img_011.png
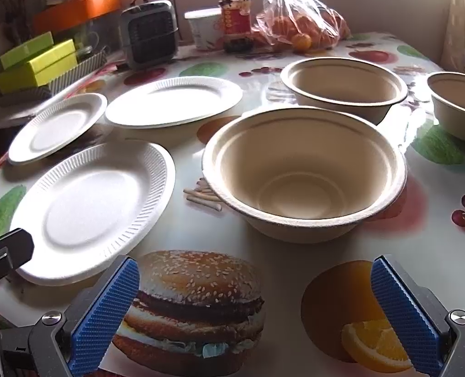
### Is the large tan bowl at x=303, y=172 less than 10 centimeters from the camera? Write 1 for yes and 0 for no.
0

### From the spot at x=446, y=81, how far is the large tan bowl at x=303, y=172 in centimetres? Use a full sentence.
The distance from the spot at x=446, y=81 to the large tan bowl at x=303, y=172 is 23.9 centimeters.

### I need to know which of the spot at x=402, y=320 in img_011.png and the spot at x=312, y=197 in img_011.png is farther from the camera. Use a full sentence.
Of the spot at x=402, y=320 in img_011.png and the spot at x=312, y=197 in img_011.png, the camera is farther from the spot at x=312, y=197 in img_011.png.

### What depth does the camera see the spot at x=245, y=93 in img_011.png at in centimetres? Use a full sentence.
The z-distance from the camera to the spot at x=245, y=93 in img_011.png is 36.1 centimeters.

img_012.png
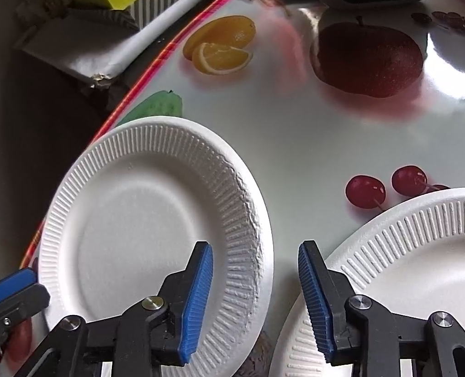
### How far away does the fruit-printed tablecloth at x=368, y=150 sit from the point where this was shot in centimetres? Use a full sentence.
The scene depth at the fruit-printed tablecloth at x=368, y=150 is 13.9 centimeters.

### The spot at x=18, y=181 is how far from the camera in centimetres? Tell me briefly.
The spot at x=18, y=181 is at a depth of 78.9 centimeters.

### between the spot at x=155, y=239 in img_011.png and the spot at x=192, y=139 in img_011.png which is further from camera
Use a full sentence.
From the camera's viewpoint, the farther of the spot at x=155, y=239 in img_011.png and the spot at x=192, y=139 in img_011.png is the spot at x=192, y=139 in img_011.png.

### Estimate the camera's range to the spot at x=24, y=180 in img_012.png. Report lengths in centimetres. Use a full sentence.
The distance from the camera to the spot at x=24, y=180 in img_012.png is 81.4 centimeters.

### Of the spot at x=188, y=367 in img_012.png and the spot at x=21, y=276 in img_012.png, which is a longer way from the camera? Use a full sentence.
Ranking the spot at x=188, y=367 in img_012.png and the spot at x=21, y=276 in img_012.png by depth, the farther comes out as the spot at x=21, y=276 in img_012.png.

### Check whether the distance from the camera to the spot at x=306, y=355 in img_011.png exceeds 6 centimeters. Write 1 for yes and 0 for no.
1

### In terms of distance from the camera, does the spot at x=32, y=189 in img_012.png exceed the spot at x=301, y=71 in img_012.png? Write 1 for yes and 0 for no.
1

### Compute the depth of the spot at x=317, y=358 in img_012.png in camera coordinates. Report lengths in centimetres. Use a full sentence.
The distance between the lens and the spot at x=317, y=358 in img_012.png is 9.4 centimeters.

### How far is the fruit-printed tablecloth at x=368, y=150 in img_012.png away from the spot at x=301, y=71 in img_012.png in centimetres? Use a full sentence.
The estimated distance from the spot at x=301, y=71 in img_012.png to the fruit-printed tablecloth at x=368, y=150 in img_012.png is 7.4 centimeters.

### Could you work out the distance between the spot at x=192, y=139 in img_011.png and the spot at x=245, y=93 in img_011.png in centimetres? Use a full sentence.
Measured point to point, the spot at x=192, y=139 in img_011.png and the spot at x=245, y=93 in img_011.png are 12.1 centimeters apart.

